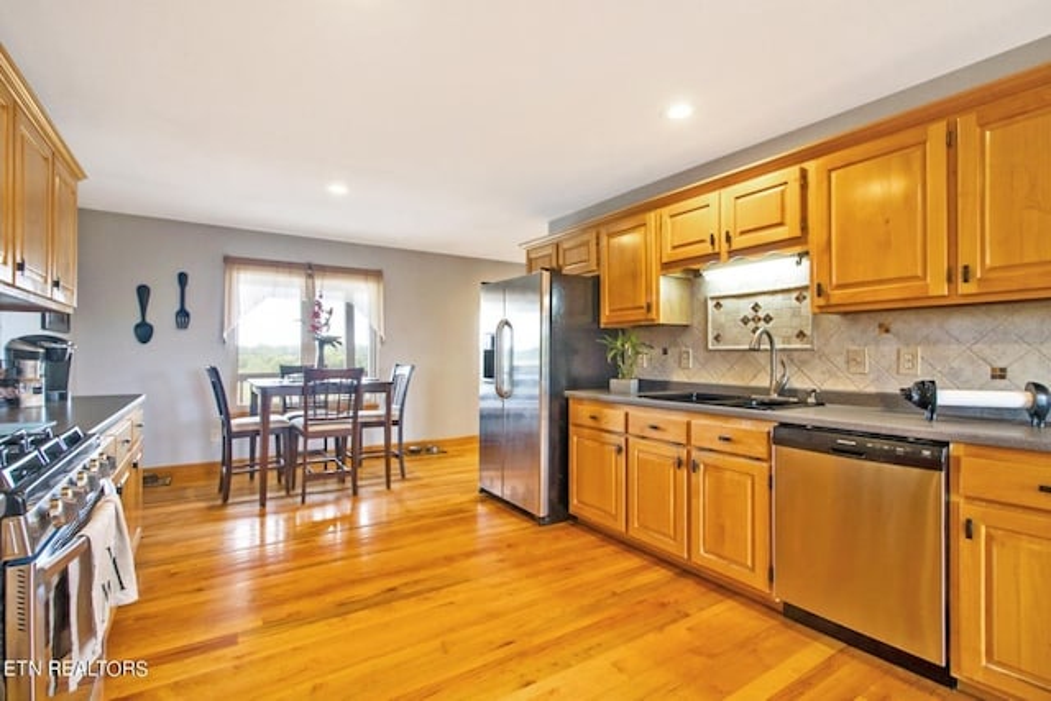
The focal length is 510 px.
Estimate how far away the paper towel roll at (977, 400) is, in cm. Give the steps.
Endpoints: (936, 398), (1030, 399)
Actual size ≈ 34.7 cm
Size in pixels = √((1030 − 936)² + (399 − 398)²) = 94 px
Depth = focal length × actual size ÷ size in pixels = 510 × 34.7 ÷ 94 = 188.3 cm
